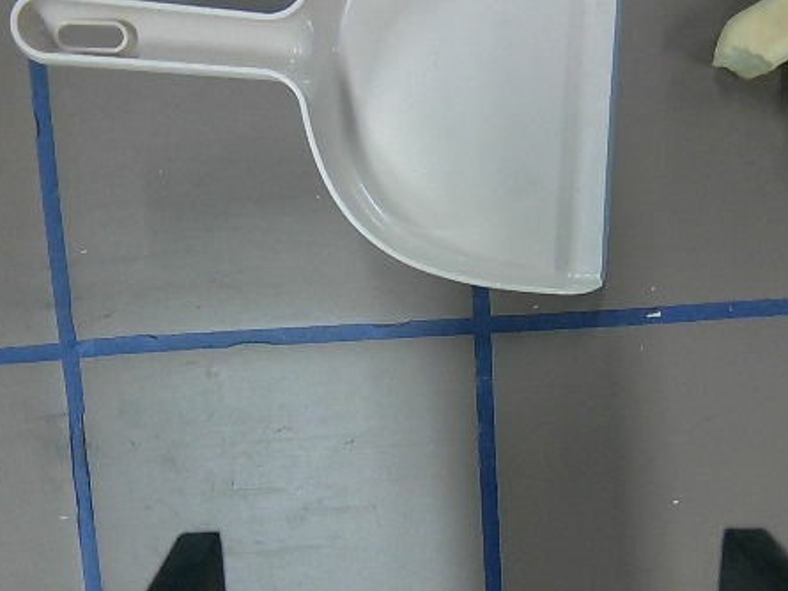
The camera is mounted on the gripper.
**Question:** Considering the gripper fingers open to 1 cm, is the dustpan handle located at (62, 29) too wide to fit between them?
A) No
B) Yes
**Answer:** B

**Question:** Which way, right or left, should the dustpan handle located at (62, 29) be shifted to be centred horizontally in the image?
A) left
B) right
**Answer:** B

